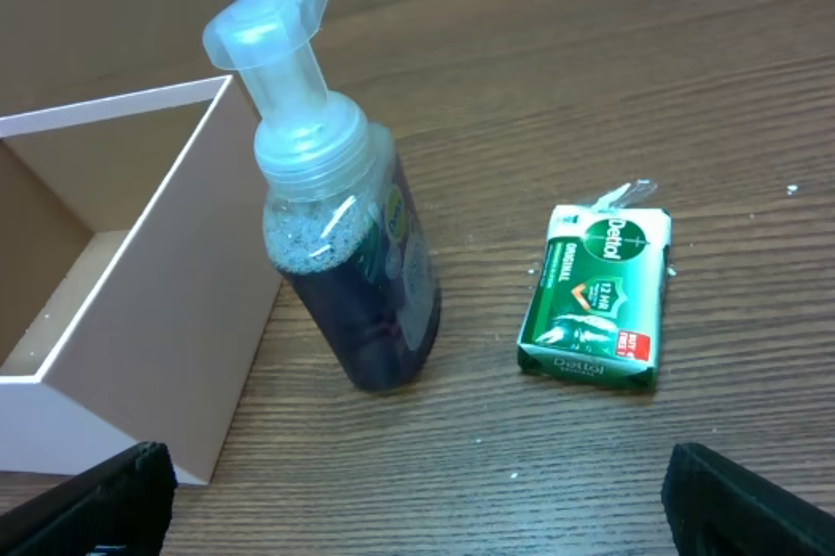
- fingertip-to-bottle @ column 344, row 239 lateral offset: 0.024 m to the left
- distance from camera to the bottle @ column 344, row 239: 0.182 m
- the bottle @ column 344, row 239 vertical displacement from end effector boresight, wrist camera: 0.010 m up
